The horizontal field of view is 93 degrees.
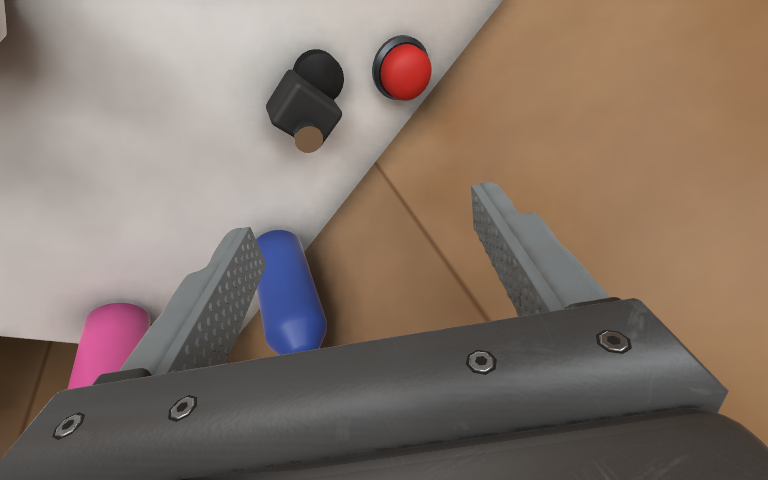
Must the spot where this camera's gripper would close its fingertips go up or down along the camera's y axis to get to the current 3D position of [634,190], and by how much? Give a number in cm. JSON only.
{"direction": "up", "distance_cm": 2.7}

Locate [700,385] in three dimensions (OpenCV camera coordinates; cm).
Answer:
(4.3, 2.0, 4.9)

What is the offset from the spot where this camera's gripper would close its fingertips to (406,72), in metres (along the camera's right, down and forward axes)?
(0.031, -0.161, 0.208)

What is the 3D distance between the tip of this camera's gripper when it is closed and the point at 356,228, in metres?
0.289

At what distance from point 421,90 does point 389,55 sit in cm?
4.8

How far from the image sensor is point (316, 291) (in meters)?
0.419

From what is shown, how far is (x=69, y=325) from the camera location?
0.444m

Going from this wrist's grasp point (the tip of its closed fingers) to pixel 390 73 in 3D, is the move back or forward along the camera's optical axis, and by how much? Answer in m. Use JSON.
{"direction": "forward", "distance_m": 0.209}

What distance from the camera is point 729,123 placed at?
21.5cm

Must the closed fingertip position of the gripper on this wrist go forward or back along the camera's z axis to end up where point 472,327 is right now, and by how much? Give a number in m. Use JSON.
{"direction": "back", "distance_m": 0.088}

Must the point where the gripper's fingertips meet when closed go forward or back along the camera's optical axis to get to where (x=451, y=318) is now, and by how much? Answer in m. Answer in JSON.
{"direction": "forward", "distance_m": 0.155}

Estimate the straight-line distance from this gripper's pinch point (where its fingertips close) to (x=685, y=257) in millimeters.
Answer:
192

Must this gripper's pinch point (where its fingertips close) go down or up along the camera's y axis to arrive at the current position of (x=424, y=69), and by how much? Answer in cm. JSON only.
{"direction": "up", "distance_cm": 16.7}

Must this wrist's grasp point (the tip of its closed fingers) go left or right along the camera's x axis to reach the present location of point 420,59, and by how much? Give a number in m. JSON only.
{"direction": "right", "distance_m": 0.045}

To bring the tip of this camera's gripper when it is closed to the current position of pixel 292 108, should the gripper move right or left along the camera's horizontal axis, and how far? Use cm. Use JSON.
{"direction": "left", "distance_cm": 7.5}

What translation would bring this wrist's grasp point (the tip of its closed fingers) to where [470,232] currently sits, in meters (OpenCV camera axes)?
(0.085, -0.001, 0.168)

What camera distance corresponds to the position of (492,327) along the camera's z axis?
2.51 inches

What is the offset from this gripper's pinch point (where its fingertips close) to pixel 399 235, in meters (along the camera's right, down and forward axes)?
(0.025, 0.001, 0.231)

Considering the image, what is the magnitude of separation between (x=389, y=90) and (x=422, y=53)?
1.86 inches
